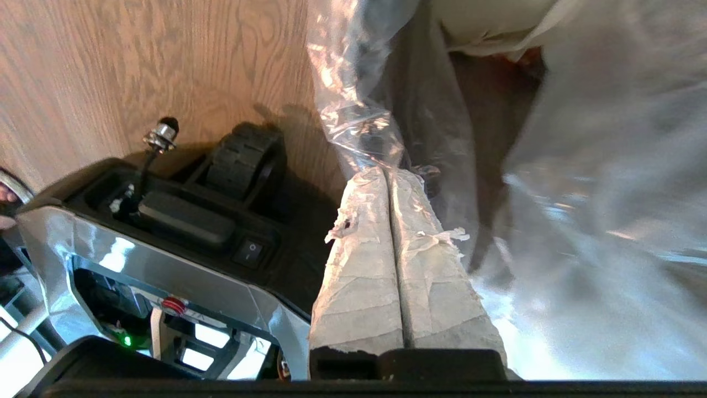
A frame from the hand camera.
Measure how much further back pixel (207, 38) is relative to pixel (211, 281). About 3.3 inches.
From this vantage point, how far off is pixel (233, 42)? About 17.0 inches.
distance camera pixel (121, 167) About 15.5 inches.
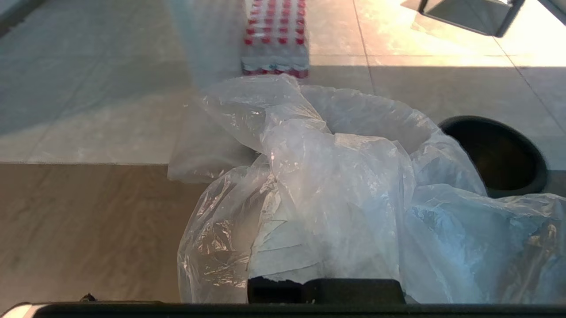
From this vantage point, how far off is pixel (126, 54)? About 51.8 inches.
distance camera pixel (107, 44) About 53.8 inches.
